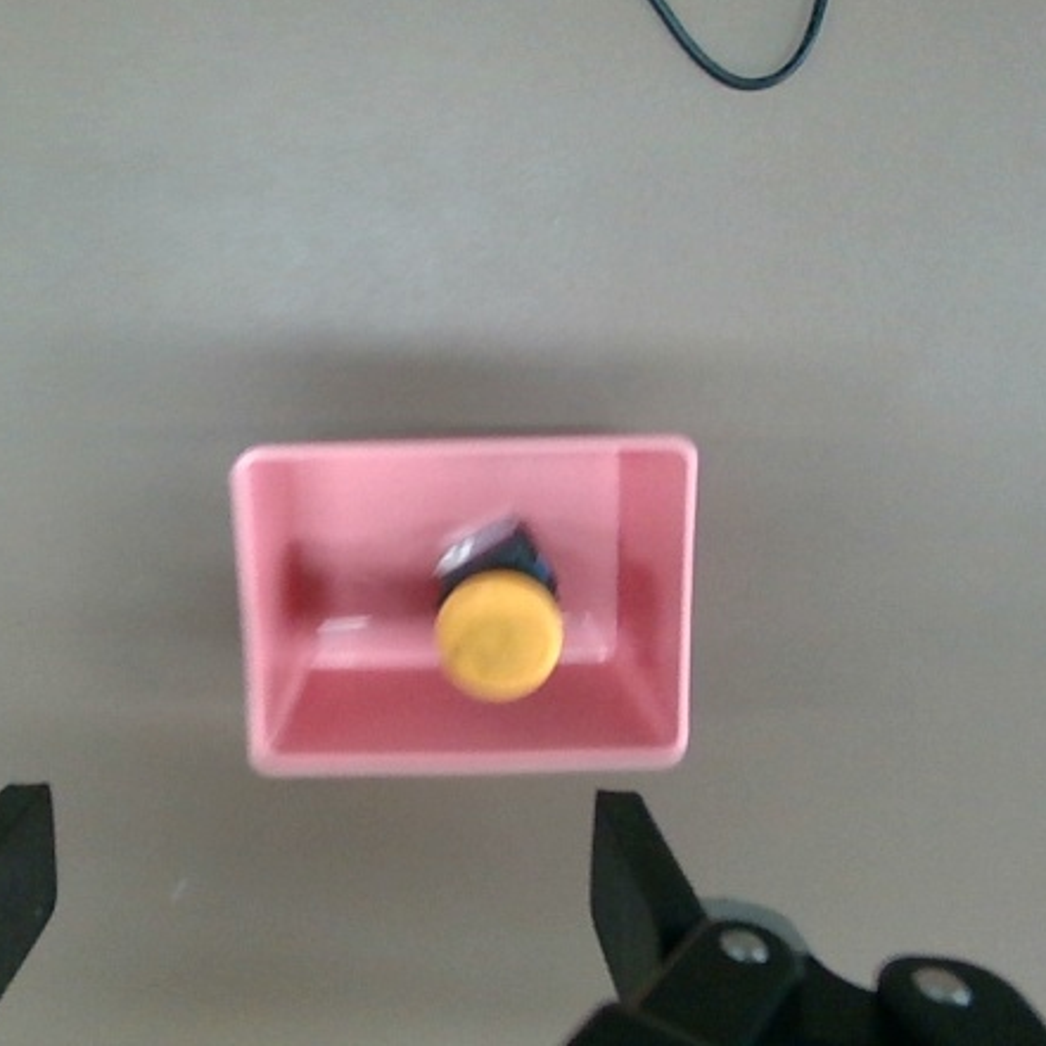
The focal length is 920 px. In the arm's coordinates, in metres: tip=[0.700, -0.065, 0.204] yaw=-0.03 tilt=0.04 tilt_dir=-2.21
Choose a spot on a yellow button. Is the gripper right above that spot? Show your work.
Yellow button: pixel (499, 620)
Going straight down, the gripper lands at: (373, 552)
Gap right in the picture ≈ 0.042 m
Gap up in the picture ≈ -0.004 m
Picture right, in the arm's axes = (cos(yaw), sin(yaw)) = (cos(-0.03), sin(-0.03)) = (1.000, -0.030)
Picture up, in the arm's axes = (-sin(yaw), cos(yaw)) = (0.030, 1.000)
Move = gap right × picture right + gap up × picture up = 0.042 × (1.000, -0.030) + (-0.004) × (0.030, 1.000) = (0.042, -0.005) m
Goal = tip + move = (0.700, -0.065) + (0.042, -0.005) = (0.742, -0.070) m
Distance to move = √(0.042² + (-0.005)²) = 0.042 m
Lined up (within 0.02 m)? 0.042 ≥ 0.02, so no
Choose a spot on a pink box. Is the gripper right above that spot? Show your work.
Pink box: pixel (347, 525)
Going straight down, the gripper lands at: (373, 552)
Gap right in the picture ≈ -0.010 m
Gap up in the picture ≈ 0.011 m
Picture right, in the arm's axes = (cos(yaw), sin(yaw)) = (cos(-0.03), sin(-0.03)) = (1.000, -0.030)
Picture up, in the arm's axes = (-sin(yaw), cos(yaw)) = (0.030, 1.000)
Move = gap right × picture right + gap up × picture up = -0.010 × (1.000, -0.030) + 0.011 × (0.030, 1.000) = (-0.010, 0.011) m
Goal = tip + move = (0.700, -0.065) + (-0.010, 0.011) = (0.690, -0.054) m
Distance to move = √((-0.010)² + 0.011²) = 0.015 m
Lined up (within 0.02 m)? 0.015 < 0.02, so yes
